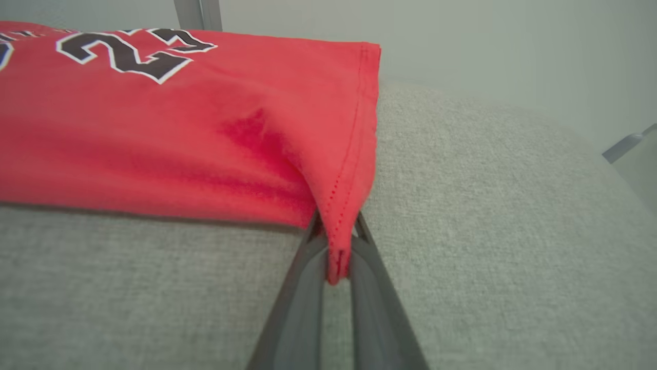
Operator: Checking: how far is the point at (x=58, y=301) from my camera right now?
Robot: 0.08 m.
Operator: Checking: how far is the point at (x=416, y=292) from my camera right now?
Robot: 0.11 m.
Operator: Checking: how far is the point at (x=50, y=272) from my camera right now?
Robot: 0.08 m.
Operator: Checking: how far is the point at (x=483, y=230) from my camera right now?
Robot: 0.14 m.
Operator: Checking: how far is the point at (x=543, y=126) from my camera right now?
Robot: 0.23 m.
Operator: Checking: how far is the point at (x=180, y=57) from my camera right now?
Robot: 0.15 m.
